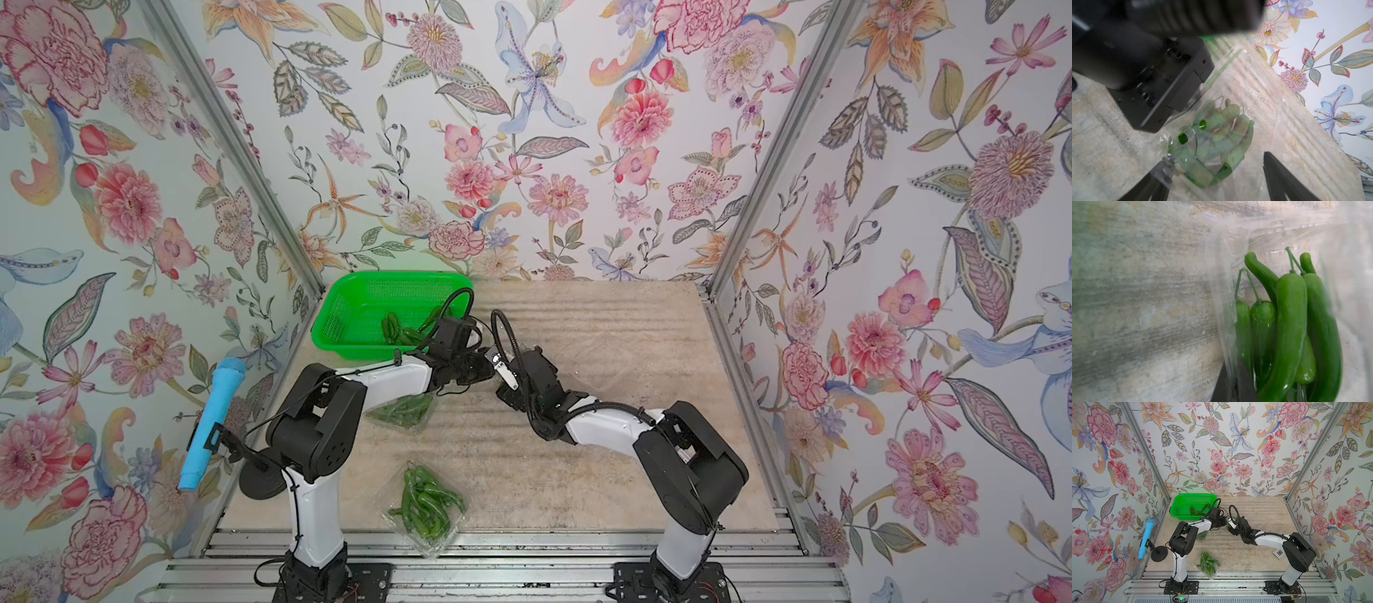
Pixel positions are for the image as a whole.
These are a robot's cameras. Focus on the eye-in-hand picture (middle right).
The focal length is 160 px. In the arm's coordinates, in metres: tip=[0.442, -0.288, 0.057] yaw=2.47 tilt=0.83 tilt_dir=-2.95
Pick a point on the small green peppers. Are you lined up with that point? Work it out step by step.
Small green peppers: pixel (1289, 336)
Where the gripper would land if lowered straight down: (1204, 348)
Gap right in the image: about 0.017 m
Gap up in the image: about 0.020 m
Image right, in the arm's axes = (cos(yaw), sin(yaw)) = (cos(2.47), sin(2.47)) = (-0.783, 0.622)
Image up, in the arm's axes = (-sin(yaw), cos(yaw)) = (-0.622, -0.783)
Move = gap right * image right + gap up * image up = 0.017 * (-0.783, 0.622) + 0.020 * (-0.622, -0.783) = (-0.026, -0.005) m
New position = tip + move = (0.442, -0.288) + (-0.026, -0.005) = (0.416, -0.293) m
Length of the move = sqrt((-0.026)^2 + (-0.005)^2) = 0.026 m
Lined up (within 0.02 m)? 0.026 >= 0.02, so no
